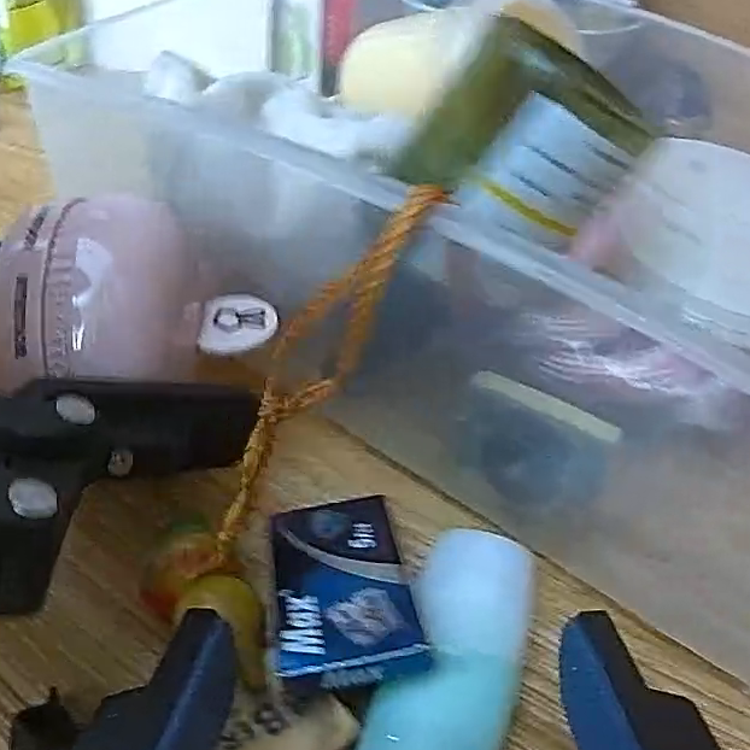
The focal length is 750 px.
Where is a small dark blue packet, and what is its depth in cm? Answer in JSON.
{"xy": [346, 615], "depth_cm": 13.1}
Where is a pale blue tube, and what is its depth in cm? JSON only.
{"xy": [434, 730], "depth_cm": 12.4}
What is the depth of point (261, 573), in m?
0.158
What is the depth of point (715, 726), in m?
0.137
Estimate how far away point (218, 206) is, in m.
0.155
